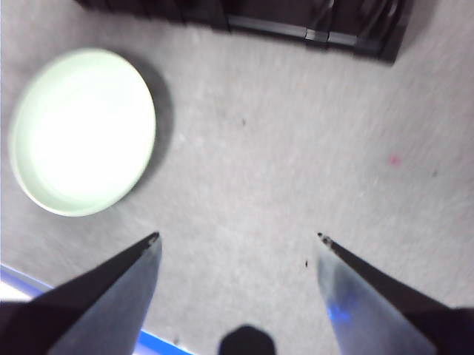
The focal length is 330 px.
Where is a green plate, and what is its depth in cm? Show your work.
Pixel: (82, 129)
Edges: (24, 191), (141, 75)
Size in pixels = √((141 - 24)² + (191 - 75)²) = 165 px
Actual size ≈ 19.7 cm
Depth = focal length × actual size / size in pixels = 330 × 19.7 / 165 = 39.4 cm
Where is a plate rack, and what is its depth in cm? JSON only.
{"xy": [311, 25], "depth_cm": 34.9}
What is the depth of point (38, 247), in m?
0.42
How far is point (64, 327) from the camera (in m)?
0.07
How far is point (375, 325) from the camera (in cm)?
8.8
